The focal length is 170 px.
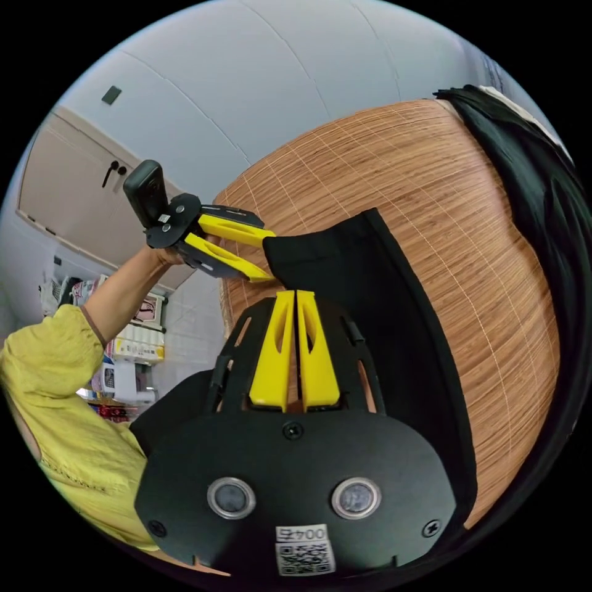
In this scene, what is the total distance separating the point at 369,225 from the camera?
0.21 metres

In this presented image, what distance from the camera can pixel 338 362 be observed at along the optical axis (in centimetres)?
7.1

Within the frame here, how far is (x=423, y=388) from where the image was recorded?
135 mm

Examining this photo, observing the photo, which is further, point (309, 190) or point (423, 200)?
point (309, 190)

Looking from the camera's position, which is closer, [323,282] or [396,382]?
[396,382]

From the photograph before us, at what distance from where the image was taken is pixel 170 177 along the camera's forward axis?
67.7 centimetres

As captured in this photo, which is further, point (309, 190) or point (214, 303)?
point (214, 303)

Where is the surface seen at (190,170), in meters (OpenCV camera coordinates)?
(-0.624, -0.743, 0.702)

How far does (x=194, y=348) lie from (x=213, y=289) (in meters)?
0.51

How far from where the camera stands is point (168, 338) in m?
1.42

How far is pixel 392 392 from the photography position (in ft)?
0.49

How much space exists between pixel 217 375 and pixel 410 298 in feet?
0.63

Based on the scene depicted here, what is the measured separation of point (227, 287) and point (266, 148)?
96.2 cm

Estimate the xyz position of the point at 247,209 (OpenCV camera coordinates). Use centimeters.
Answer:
(-11.1, -19.6, 33.3)

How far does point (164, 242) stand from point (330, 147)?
0.37 metres

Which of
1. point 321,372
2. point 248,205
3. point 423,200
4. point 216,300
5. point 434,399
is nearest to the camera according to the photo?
point 321,372

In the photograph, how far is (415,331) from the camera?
0.15 metres

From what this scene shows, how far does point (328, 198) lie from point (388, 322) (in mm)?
219

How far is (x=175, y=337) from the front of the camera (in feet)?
4.47

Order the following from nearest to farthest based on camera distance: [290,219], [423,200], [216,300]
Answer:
[423,200] < [290,219] < [216,300]

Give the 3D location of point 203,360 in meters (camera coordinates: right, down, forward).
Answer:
(-0.735, 0.464, 1.154)

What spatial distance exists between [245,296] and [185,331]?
141.8cm

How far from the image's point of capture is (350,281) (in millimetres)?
199
